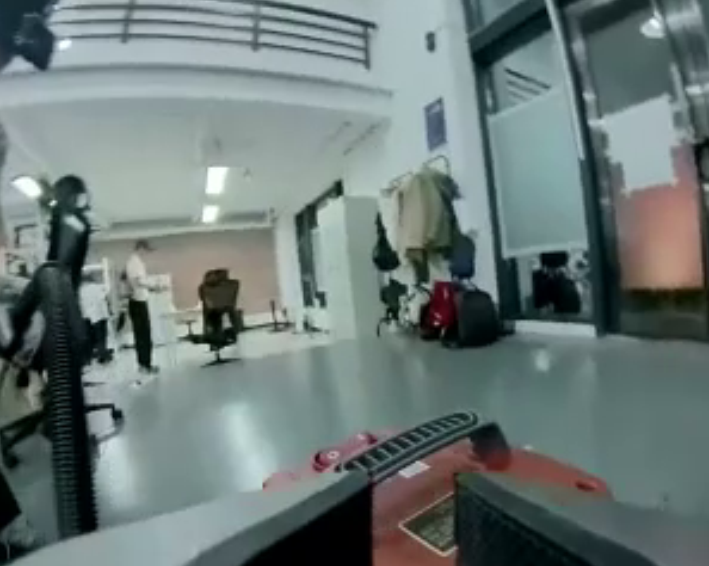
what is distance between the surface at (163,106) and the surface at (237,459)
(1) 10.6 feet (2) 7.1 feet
1
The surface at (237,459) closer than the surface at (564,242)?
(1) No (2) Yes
2
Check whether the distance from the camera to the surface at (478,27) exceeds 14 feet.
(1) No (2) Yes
1
